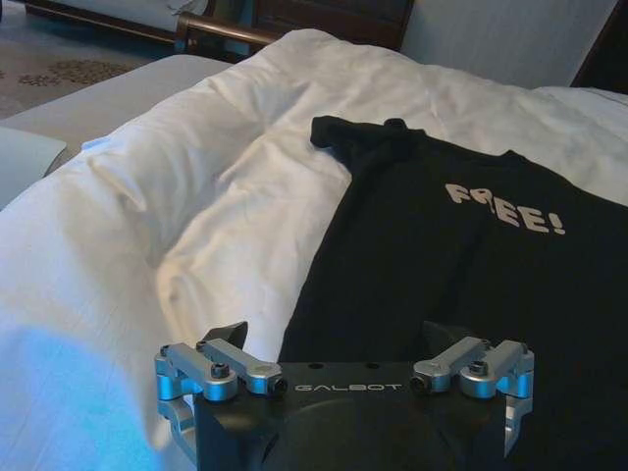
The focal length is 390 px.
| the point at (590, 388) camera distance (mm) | 302 |
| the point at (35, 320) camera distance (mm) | 224 |
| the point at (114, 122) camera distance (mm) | 918 |
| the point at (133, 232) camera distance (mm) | 317 |
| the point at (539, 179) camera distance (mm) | 646 |
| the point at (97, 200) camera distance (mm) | 315 |
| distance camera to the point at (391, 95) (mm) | 917 |
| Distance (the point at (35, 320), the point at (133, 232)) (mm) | 108 |
